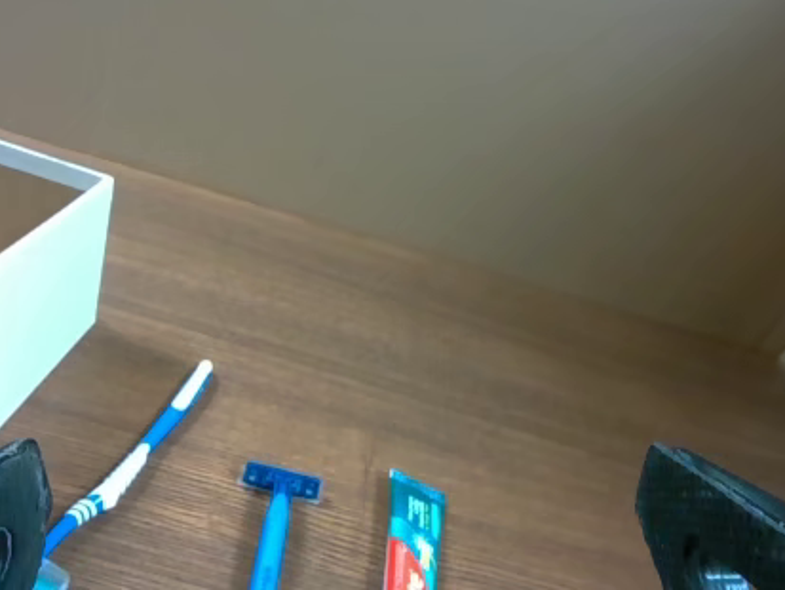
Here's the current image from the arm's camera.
Relative to the gripper, how far over to the left or right is the toothpaste @ (417, 503)?
Right by 30 millimetres
Robot self-check: advance 300 millimetres in gripper direction; still short of the toothpaste @ (417, 503)? Answer yes or no.
No
In the gripper's frame, where vertically is the toothpaste @ (417, 503) compared with the gripper's line of pointing?
Down by 188 millimetres
